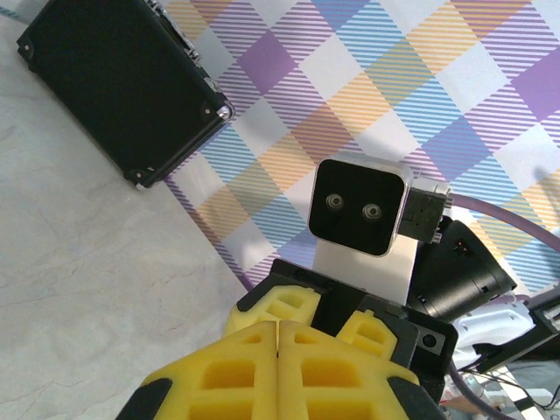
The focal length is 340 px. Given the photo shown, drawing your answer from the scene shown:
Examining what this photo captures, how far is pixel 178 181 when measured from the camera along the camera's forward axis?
74.9 centimetres

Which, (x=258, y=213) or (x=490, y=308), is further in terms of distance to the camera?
(x=258, y=213)

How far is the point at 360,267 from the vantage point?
177 millimetres

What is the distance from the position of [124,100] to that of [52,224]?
0.229 metres

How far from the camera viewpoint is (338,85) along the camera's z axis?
64.5 centimetres

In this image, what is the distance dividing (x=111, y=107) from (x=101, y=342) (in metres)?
0.358

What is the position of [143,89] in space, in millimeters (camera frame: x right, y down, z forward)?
(-202, -186, 522)

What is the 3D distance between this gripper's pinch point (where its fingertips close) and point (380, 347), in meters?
0.050

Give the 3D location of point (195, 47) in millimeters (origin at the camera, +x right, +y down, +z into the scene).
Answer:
(-160, -329, 687)

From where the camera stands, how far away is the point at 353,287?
164 mm

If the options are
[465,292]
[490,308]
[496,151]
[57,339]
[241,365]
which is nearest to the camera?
[241,365]

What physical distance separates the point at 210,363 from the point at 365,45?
2.193 ft

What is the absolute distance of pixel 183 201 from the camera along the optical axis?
2.476ft

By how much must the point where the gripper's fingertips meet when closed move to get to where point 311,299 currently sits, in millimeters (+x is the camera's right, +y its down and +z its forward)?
(15, 2, 53)

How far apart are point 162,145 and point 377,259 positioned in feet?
1.500

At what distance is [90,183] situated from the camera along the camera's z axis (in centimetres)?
50.4

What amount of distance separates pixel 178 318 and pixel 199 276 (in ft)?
0.367

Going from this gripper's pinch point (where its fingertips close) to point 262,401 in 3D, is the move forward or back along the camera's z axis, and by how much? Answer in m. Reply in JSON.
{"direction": "back", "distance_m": 0.036}

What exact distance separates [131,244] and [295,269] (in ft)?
1.277

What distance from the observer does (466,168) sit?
0.621m

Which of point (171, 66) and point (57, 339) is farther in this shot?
point (171, 66)

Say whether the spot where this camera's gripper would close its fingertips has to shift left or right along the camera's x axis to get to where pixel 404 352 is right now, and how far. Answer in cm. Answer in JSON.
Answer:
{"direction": "right", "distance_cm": 4.6}

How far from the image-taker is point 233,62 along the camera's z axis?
26.68 inches

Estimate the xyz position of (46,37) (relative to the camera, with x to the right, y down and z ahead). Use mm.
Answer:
(-348, -265, 518)

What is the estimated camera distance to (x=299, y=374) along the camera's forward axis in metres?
0.064

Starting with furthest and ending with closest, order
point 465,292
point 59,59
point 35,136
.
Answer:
point 59,59 > point 35,136 > point 465,292

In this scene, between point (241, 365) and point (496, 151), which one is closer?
point (241, 365)
